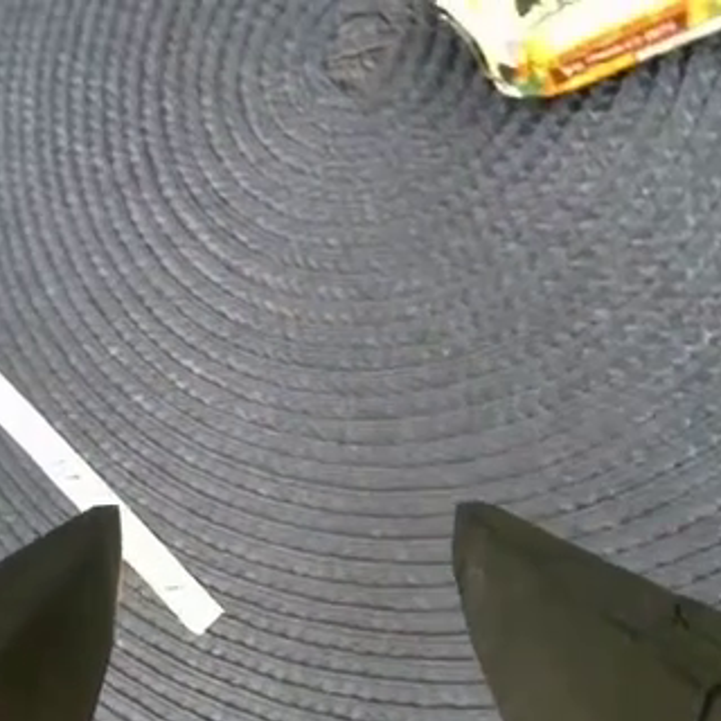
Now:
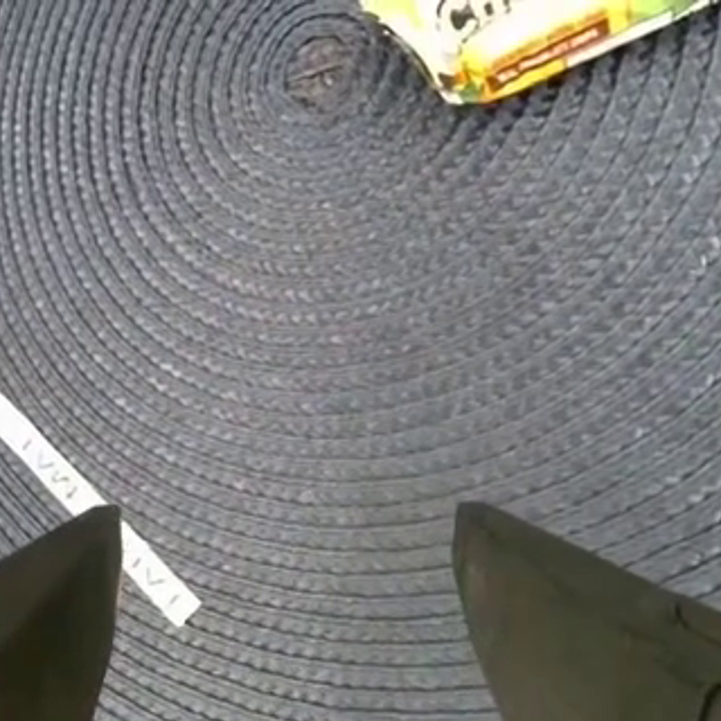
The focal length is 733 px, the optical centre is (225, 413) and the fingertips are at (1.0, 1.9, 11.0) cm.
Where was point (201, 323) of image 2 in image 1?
[225, 318]
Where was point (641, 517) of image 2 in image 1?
[692, 538]
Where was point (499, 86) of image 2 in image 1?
[563, 80]
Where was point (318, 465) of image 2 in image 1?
[349, 472]
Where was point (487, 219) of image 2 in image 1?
[539, 219]
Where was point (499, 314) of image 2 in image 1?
[547, 320]
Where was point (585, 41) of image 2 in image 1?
[660, 34]
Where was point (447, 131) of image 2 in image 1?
[497, 122]
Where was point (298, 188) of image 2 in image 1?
[334, 177]
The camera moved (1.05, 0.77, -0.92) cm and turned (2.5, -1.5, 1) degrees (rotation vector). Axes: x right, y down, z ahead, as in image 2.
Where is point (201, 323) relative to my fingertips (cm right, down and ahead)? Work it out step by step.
Same point in image 1: (225, 318)
Lens distortion: small
With the camera's turn undone = (225, 318) rotated by (-2.5, 1.5, -1) degrees = (243, 350)
Disparity in x = 243 − 201 = 42 px
Pixels from centre = 243 − 225 = 18 px
Depth = (focal length × move right − pixels from centre × move ahead) ÷ disparity = (733 × 1.05 − 18 × (-0.92)) ÷ 42 = (769.65 − (-16.56)) ÷ 42 = 786.21 ÷ 42 = 18.7 cm
Right of the camera = (x − centre x) × depth ÷ focal length = (201 − 225) × 18.7 ÷ 733 = -0.6 cm
Down from the camera = (y − centre y) × depth ÷ focal length = (323 − 413) × 18.7 ÷ 733 = -2.3 cm
Offset = (right, down, depth) − fingertips = (-0.6, -2.3, 18.7) − (1.0, 1.9, 11.0) = (-1.6, -4.2, 7.7) cm
If I closed now, would that point be between the fingertips? no
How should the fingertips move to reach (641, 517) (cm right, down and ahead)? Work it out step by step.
Same point in image 1: (692, 538)
Lens distortion: small
With the camera's turn undone = (692, 538) rotated by (-2.5, 1.5, -1) degrees = (726, 565)
Disparity in x = 726 − 641 = 85 px
Pixels from centre = 726 − 225 = 501 px
Depth = (focal length × move right − pixels from centre × move ahead) ÷ disparity = (733 × 1.05 − 501 × (-0.92)) ÷ 85 = (769.65 − (-460.92)) ÷ 85 = 1230.57 ÷ 85 = 14.5 cm
Right of the camera = (x − centre x) × depth ÷ focal length = (641 − 225) × 14.5 ÷ 733 = 8.2 cm
Down from the camera = (y − centre y) × depth ÷ focal length = (517 − 413) × 14.5 ÷ 733 = 2.1 cm
Offset = (right, down, depth) − fingertips = (8.2, 2.1, 14.5) − (1.0, 1.9, 11.0) = (7.2, 0.2, 3.5) cm
If I closed now, would that point be between the fingertips? no
